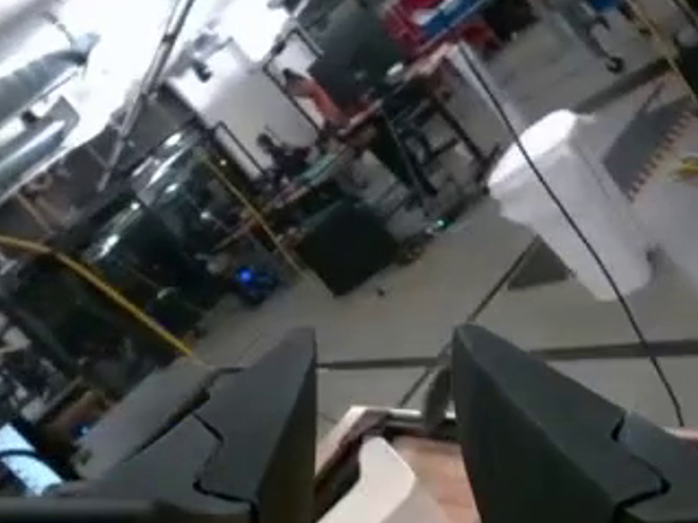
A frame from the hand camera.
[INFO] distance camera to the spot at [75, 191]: 5.0 metres
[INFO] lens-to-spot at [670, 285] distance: 2.3 metres
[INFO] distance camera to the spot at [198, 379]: 1.2 metres
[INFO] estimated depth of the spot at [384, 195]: 5.2 metres
